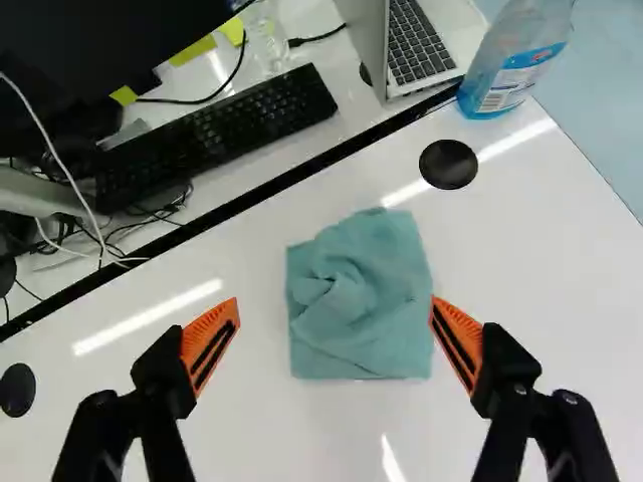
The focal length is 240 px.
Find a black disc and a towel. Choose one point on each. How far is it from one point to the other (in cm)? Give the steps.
Black disc: at (447, 163), depth ≈ 38.5 cm
Towel: at (358, 281), depth ≈ 30.9 cm
Difference across the image ≈ 23.6 cm
Depth difference = 38.5 - 30.9 = 7.6 cm
Total distance = √(difference across the image² + depth difference²) = √(23.6² + 7.6²) = 24.8 cm
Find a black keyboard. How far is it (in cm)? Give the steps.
Pixel: (157, 161)
Opposite edges: (97, 188), (324, 86)
Apparent size = √((324 - 97)² + (188 - 86)²) = 249 px
True size ≈ 42.8 cm
Depth = focal length × true size / apparent size = 240 × 42.8 / 249 = 41.3 cm
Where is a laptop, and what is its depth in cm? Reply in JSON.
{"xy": [416, 45], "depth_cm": 41.0}
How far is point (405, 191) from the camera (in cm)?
38.5
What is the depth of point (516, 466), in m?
0.077
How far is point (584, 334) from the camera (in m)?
0.311
